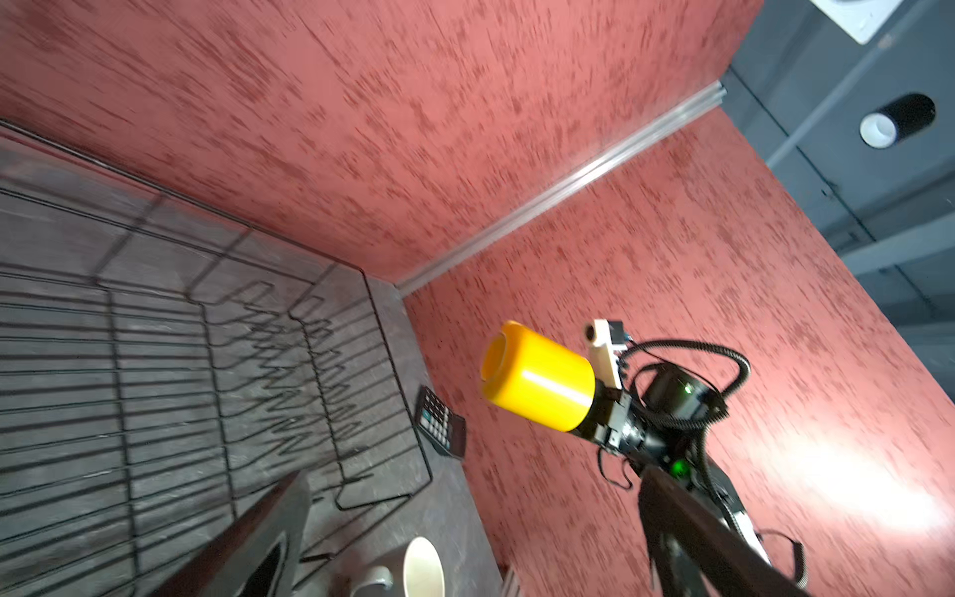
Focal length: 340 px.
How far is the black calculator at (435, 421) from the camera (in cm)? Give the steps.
Actual span ≈ 15.3 cm
Edge pixels: (417, 405), (465, 447)
Span in the image = √((465 − 417)² + (447 − 405)²) = 64 px
Distance = focal length × actual span ÷ span in the image = 340 × 15.3 ÷ 64 = 81.3 cm
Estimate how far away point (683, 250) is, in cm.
79.8
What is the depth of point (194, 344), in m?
0.37
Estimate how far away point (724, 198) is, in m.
0.79
